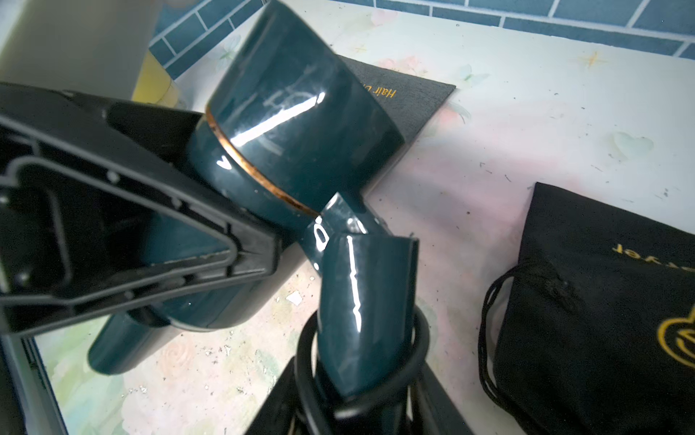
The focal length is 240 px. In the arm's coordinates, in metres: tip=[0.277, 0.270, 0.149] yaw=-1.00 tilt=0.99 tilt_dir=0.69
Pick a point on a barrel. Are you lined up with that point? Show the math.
Barrel: pixel (300, 113)
Spot straight below the gripper: (352, 365)
Offset right in the image ~ -0.004 m
Offset up in the image ~ 0.058 m
Image right, in the arm's axes = (cos(yaw), sin(yaw)) = (cos(-1.00), sin(-1.00)) = (0.540, -0.841)
Image up, in the arm's axes = (-sin(yaw), cos(yaw)) = (0.841, 0.540)
Move = offset right * image right + offset up * image up = -0.004 * (0.540, -0.841) + 0.058 * (0.841, 0.540) = (0.047, 0.035) m
Goal = tip + move = (0.277, 0.270) + (0.047, 0.035) = (0.324, 0.305) m
Length of the move = sqrt(0.047**2 + 0.035**2) = 0.059 m
Lined up (within 0.02 m)? 0.059 >= 0.02, so no
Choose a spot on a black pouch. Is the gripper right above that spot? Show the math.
Black pouch: pixel (602, 301)
Spot straight below the gripper: (352, 365)
Offset right in the image ~ 0.144 m
Offset up in the image ~ 0.035 m
Image right, in the arm's axes = (cos(yaw), sin(yaw)) = (cos(-1.00), sin(-1.00)) = (0.540, -0.841)
Image up, in the arm's axes = (-sin(yaw), cos(yaw)) = (0.841, 0.540)
Move = offset right * image right + offset up * image up = 0.144 * (0.540, -0.841) + 0.035 * (0.841, 0.540) = (0.107, -0.102) m
Goal = tip + move = (0.277, 0.270) + (0.107, -0.102) = (0.384, 0.168) m
Length of the move = sqrt(0.107**2 + (-0.102)**2) = 0.148 m
Lined up (within 0.02 m)? 0.148 >= 0.02, so no
